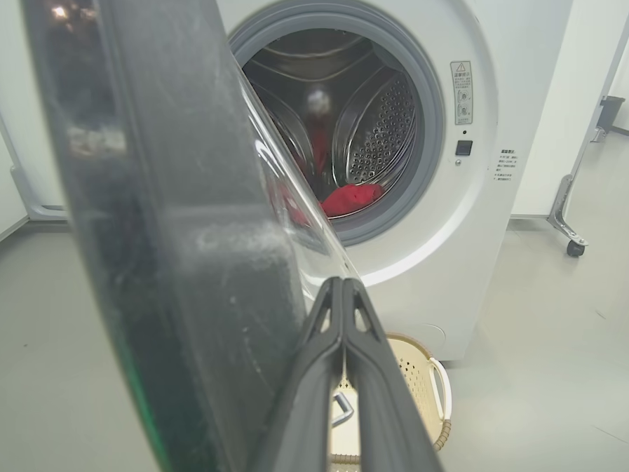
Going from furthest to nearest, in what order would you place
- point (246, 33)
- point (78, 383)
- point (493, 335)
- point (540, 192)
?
1. point (540, 192)
2. point (493, 335)
3. point (78, 383)
4. point (246, 33)

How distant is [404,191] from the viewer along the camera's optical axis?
49.7 centimetres

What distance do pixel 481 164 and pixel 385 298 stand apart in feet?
0.898

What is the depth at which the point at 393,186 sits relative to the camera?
50.5cm

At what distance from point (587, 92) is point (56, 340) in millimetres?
1464

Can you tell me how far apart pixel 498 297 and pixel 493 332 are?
163 mm

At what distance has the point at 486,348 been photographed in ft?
2.542

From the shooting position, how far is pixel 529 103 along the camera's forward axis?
0.417 m

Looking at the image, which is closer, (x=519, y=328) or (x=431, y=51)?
(x=431, y=51)

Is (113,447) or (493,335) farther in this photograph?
(493,335)

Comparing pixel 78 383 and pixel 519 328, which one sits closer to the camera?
pixel 78 383

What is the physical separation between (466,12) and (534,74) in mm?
114

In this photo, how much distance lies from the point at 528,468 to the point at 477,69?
2.165ft

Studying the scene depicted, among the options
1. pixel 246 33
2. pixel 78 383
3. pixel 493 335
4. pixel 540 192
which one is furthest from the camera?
pixel 540 192

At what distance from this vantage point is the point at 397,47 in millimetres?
401

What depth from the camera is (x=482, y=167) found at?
1.530 ft

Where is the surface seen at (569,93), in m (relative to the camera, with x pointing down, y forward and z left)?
(-0.429, 0.963, -0.762)

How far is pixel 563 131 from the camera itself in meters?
1.025

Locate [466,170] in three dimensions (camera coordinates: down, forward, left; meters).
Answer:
(-0.094, 0.474, -0.218)

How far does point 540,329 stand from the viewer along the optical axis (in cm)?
85.7

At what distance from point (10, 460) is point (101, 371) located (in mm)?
161

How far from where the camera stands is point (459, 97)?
43.0 centimetres

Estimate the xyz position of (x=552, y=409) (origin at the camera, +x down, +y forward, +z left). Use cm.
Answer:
(36.7, 65.8, -50.1)
